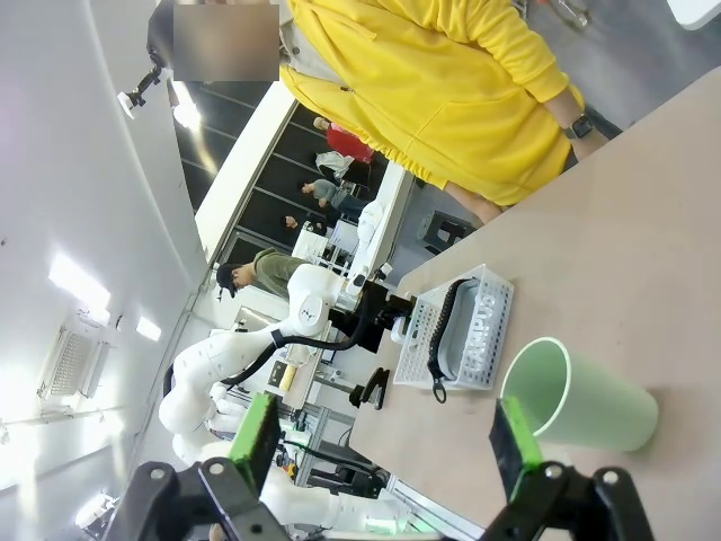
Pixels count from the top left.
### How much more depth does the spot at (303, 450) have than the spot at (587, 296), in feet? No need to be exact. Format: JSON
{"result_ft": 6}

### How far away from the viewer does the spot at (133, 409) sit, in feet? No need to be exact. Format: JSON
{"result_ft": 14}

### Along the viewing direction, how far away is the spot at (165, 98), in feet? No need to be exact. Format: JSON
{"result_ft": 8}

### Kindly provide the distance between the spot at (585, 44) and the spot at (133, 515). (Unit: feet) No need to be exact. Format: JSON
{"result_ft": 10}

